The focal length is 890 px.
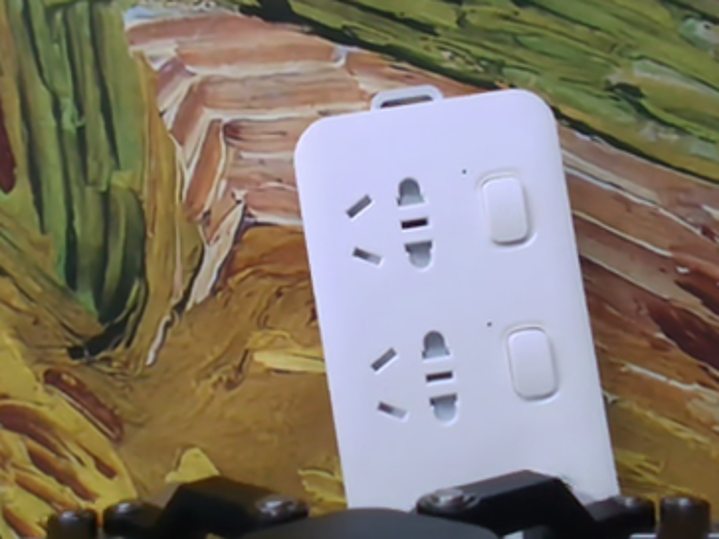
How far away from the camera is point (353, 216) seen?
236 millimetres

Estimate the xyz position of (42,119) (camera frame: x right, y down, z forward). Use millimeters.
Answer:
(-92, -44, 262)

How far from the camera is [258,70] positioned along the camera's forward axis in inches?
10.37

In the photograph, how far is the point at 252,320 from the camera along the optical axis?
26.5 cm

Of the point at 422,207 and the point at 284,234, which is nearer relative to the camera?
the point at 422,207

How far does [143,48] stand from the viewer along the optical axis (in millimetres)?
262

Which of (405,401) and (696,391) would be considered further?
(696,391)

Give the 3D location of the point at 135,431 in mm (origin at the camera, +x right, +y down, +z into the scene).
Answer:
(-65, 47, 264)

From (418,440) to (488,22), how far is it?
12.5 centimetres

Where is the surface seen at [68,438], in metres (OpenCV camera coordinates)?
(-0.084, 0.049, 0.264)

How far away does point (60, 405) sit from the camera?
0.264 meters

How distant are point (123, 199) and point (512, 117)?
0.115m

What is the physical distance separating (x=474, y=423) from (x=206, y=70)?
12.7 centimetres

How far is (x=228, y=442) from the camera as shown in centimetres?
26.5

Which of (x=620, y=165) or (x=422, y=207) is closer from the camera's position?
(x=422, y=207)

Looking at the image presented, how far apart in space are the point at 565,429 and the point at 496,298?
0.039 meters

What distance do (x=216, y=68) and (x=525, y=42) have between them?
0.304 feet

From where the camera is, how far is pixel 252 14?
0.863 ft

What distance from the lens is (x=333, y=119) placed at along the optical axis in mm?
237

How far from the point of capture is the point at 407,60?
10.43 inches

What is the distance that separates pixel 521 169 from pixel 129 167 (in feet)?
0.373
